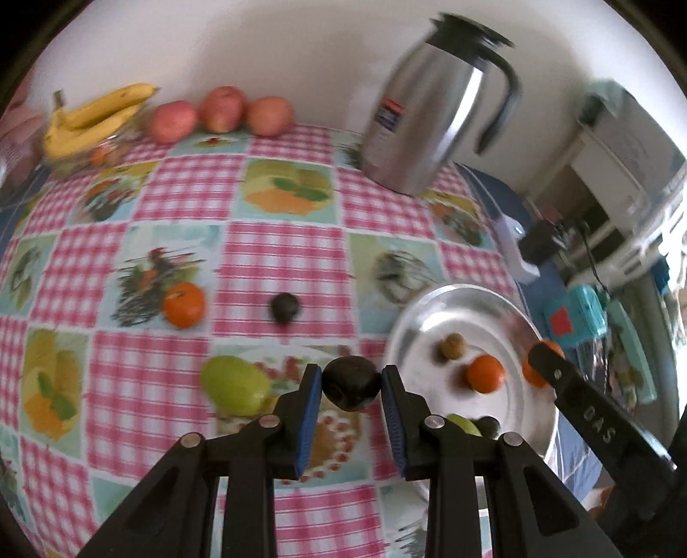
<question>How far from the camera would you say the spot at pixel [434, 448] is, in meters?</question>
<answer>0.067 m</answer>
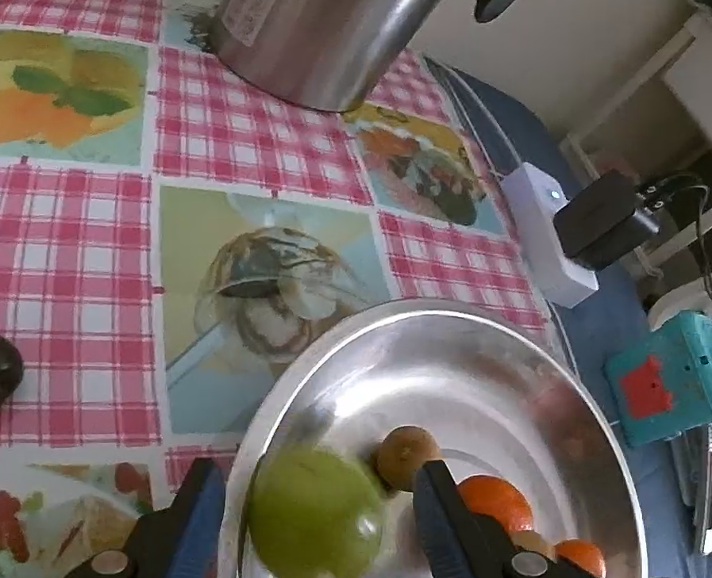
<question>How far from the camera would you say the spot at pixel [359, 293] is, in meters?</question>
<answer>0.237 m</answer>
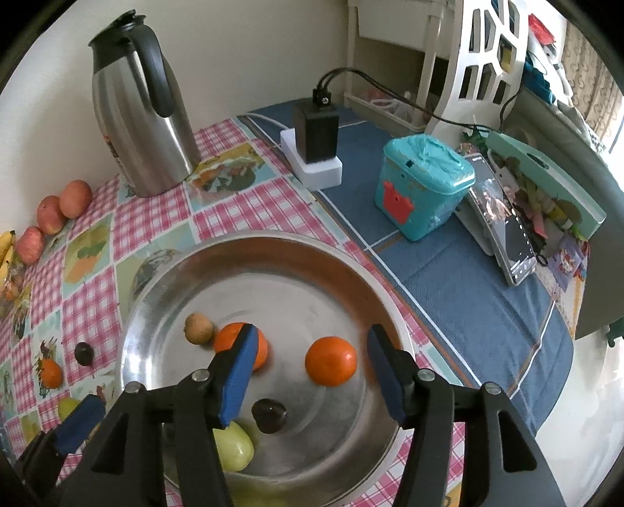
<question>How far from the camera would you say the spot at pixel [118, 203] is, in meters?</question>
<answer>0.286 m</answer>
